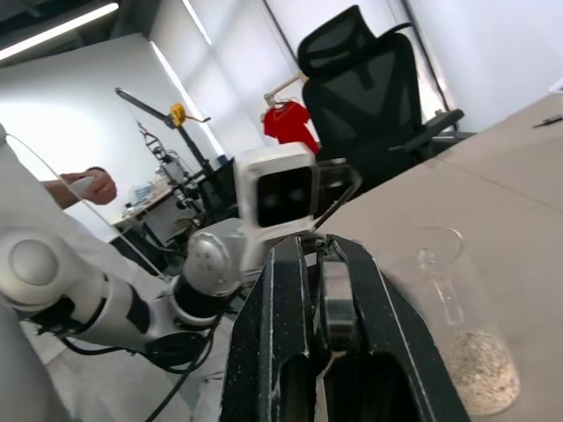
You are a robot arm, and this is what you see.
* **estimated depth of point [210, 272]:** 0.31 m
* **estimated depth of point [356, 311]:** 0.06 m
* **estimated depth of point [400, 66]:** 1.04 m
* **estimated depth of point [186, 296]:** 0.34 m
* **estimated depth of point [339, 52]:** 1.09 m
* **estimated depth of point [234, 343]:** 0.06 m
